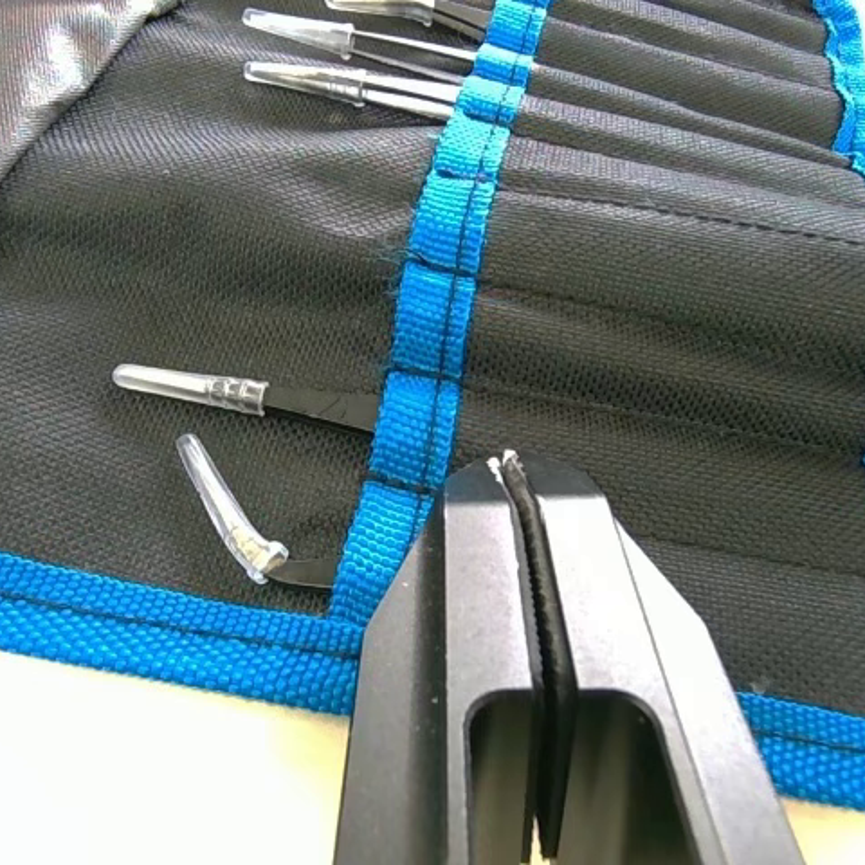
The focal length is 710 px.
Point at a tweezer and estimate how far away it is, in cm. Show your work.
Pixel: (224, 391)
Endpoints: (113, 379), (376, 414)
Apparent size = √((376 − 113)² + (414 − 379)²) = 265 px
Real size ≈ 4.1 cm
Depth = focal length × real size ÷ apparent size = 710 × 4.1 ÷ 265 = 11.0 cm
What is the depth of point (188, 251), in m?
0.119
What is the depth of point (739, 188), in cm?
12.7
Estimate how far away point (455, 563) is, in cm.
6.9
